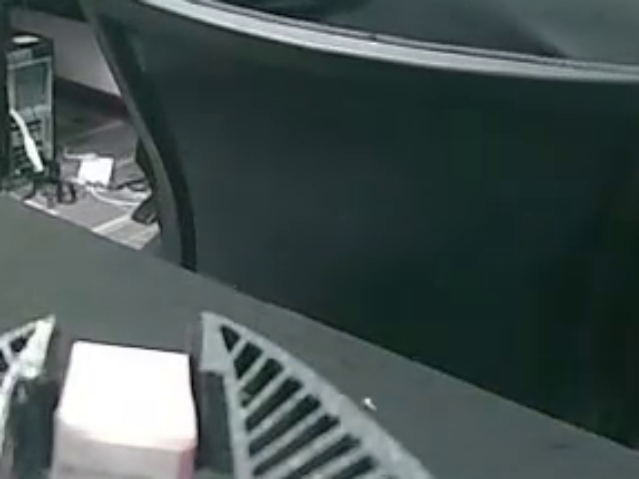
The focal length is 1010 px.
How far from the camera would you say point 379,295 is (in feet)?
2.251

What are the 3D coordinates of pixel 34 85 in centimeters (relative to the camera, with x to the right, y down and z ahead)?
(-63.0, -34.0, 216.8)

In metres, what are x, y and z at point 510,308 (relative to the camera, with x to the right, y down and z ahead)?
(0.119, 0.043, 0.664)

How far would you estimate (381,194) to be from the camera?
641 mm

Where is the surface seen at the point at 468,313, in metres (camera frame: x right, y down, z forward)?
(0.095, 0.047, 0.674)

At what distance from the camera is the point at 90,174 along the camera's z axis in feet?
7.498

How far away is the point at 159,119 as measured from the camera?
69.9 cm

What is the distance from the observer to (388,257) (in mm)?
666

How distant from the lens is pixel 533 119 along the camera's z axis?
579 mm

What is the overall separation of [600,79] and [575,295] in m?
0.152

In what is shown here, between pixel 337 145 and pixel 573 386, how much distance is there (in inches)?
8.80

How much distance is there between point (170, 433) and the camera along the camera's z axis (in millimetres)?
122

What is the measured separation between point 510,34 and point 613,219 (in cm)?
12.2

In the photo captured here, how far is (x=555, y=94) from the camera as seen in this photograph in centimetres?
56.6

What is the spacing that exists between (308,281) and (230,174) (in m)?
0.092

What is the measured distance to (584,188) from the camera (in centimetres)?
60.0

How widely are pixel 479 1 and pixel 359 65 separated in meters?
0.087
